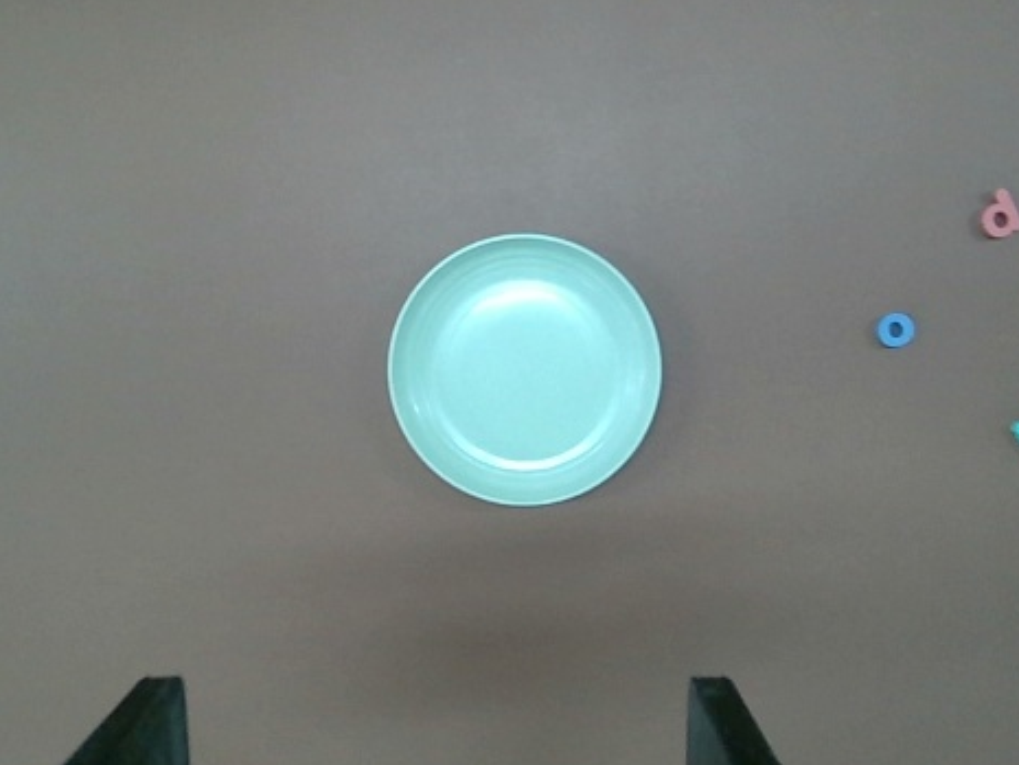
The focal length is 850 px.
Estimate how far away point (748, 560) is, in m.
0.638
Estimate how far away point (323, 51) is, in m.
0.634
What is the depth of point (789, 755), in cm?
64.6
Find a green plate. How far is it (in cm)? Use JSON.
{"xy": [527, 371], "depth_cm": 63.3}
